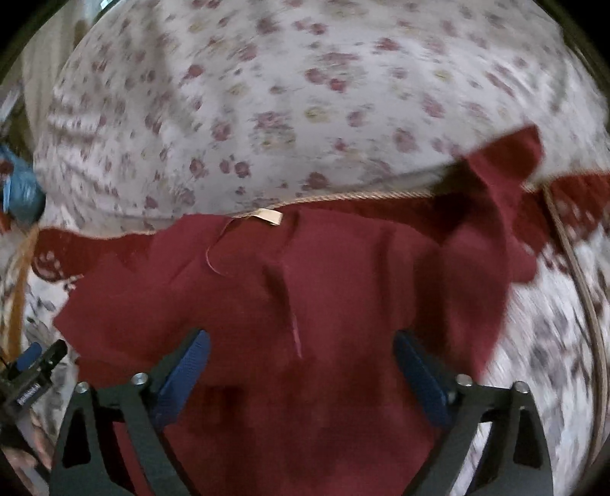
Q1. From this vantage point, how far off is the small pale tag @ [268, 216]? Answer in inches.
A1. About 10.3 inches.

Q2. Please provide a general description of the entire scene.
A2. A dark red garment lies spread over a surface covered in floral fabric, with a small pale tag at its neckline. Two black gripper fingers with blue pads enter from the bottom of the view. Part of another dark device is visible at the left edge.

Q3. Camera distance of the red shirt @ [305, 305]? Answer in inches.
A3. Approximately 7.0 inches.

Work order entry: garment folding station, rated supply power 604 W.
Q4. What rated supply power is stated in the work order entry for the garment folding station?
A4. The stated rated supply power is 604 W.

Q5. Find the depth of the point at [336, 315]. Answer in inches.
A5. Roughly 6.6 inches.

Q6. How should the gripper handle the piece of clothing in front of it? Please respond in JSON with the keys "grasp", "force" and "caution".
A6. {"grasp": "pinch a fold of the fabric between the fingers", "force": "gentle but firm enough to prevent slipping", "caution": "avoid catching the floral fabric underneath"}

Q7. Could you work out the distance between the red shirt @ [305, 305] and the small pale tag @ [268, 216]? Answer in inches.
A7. Somewhere around 4.9 inches.

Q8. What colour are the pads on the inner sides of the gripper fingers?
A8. The pads are blue.

